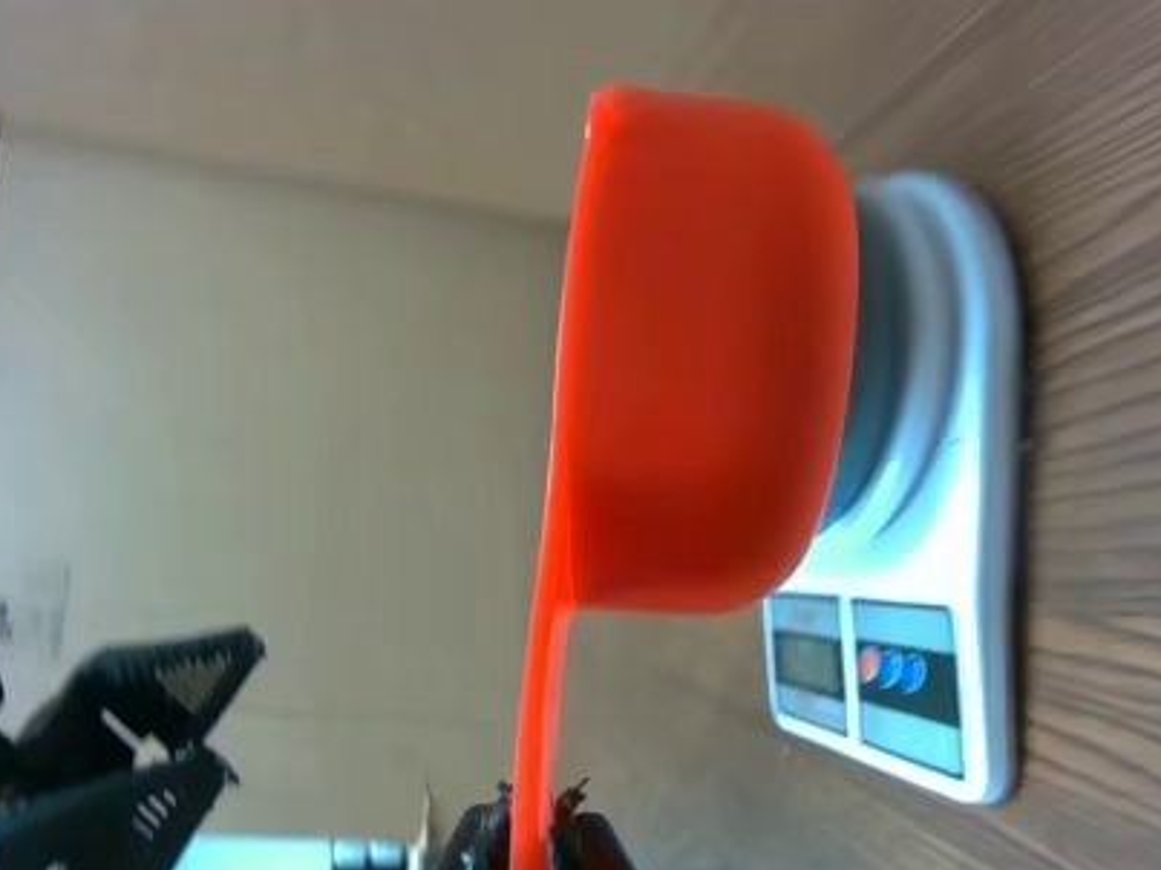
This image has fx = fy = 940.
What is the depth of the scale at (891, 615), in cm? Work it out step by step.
Actual size ≈ 21.0 cm
Edges: (889, 772), (895, 176)
Apparent size = √((895 − 889)² + (772 − 176)²) = 596 px
Depth = focal length × actual size / apparent size = 940 × 21.0 / 596 = 33.1 cm
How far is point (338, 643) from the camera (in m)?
1.107
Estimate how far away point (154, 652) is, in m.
0.425
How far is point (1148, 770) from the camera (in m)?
0.244
